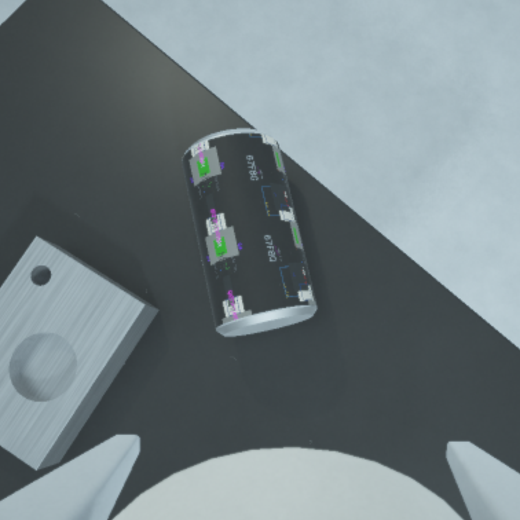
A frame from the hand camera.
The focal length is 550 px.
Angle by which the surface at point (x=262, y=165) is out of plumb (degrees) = 52
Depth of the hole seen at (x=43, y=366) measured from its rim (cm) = 1.2
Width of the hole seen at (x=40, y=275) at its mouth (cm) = 1.4
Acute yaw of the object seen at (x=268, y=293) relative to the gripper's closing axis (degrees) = 76
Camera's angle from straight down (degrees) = 14
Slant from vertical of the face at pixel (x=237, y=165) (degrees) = 81
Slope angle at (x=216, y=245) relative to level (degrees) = 33
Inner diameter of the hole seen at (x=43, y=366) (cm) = 4.5
